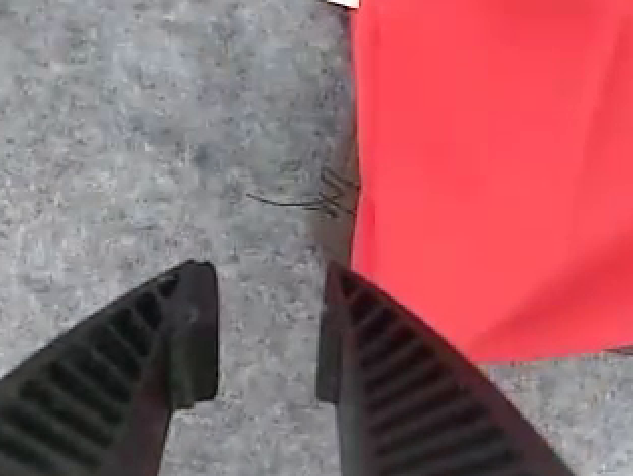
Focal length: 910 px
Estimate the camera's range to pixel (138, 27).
Close to 20.7 centimeters.
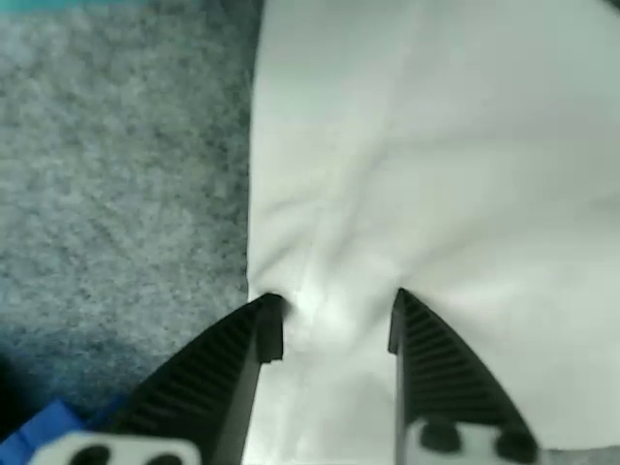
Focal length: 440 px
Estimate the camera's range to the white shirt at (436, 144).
Close to 9.2 centimeters.
